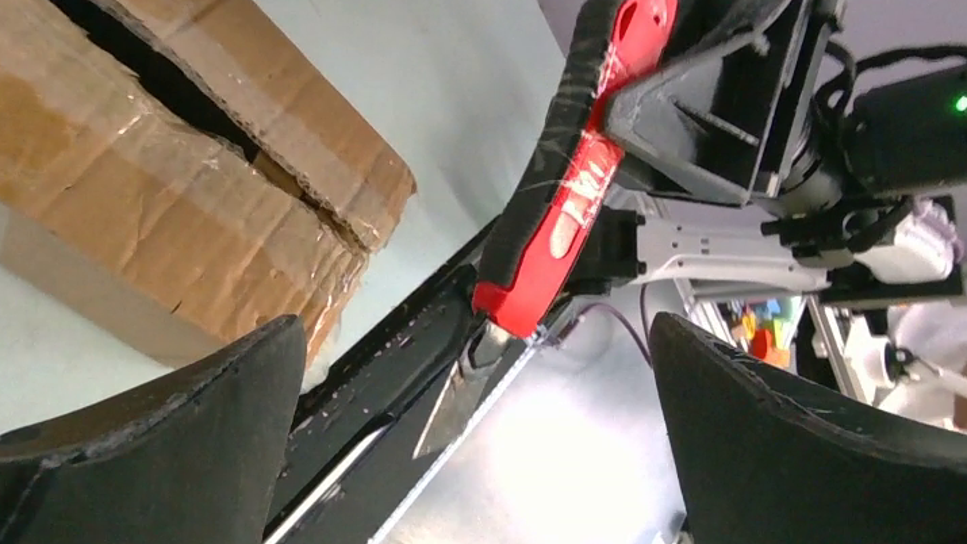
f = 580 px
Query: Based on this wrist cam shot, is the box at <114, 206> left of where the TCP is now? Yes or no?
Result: yes
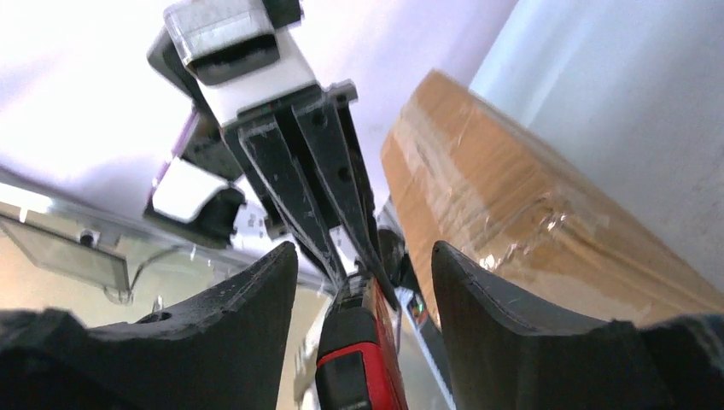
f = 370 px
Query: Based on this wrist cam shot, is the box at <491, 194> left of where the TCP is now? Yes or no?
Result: no
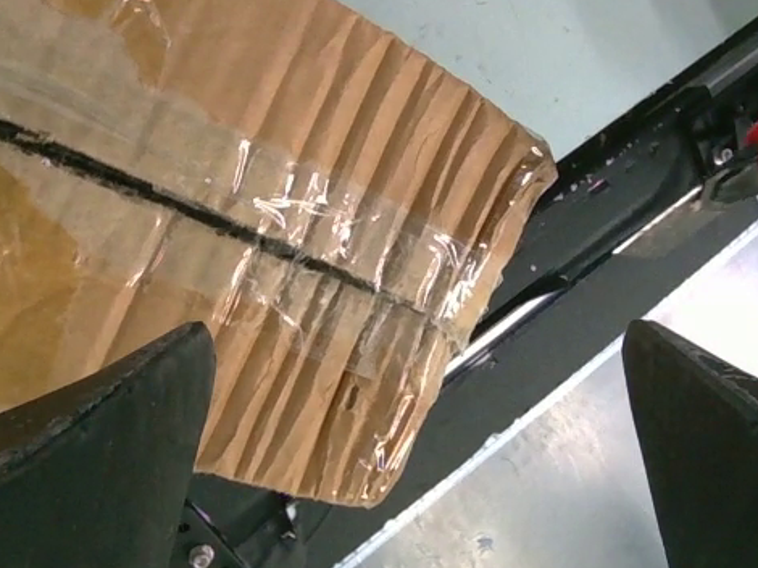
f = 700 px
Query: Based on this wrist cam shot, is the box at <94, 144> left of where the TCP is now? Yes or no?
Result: yes
